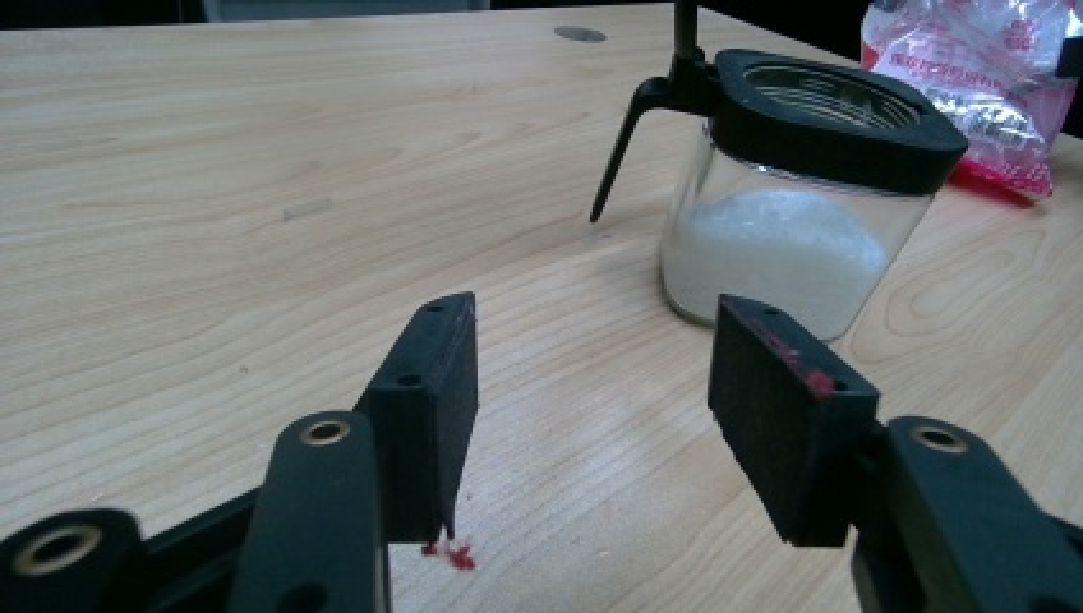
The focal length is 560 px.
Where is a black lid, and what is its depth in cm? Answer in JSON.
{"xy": [818, 121], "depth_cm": 15.9}
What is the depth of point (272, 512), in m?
0.056
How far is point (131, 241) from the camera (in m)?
0.207
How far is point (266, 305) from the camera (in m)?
0.191
